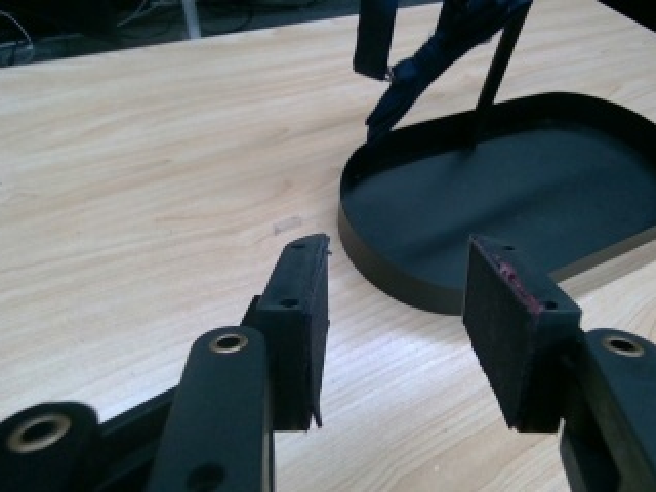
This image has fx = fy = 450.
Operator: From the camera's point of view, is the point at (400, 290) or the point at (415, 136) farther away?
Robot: point at (415, 136)
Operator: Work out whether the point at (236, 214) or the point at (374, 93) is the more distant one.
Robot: point at (374, 93)
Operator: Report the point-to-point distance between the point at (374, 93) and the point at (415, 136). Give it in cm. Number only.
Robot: 9.8
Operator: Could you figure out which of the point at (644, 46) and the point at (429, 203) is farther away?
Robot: point at (644, 46)
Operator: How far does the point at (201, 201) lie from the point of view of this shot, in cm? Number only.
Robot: 32.3
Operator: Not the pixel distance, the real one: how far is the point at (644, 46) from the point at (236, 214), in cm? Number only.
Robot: 54.8
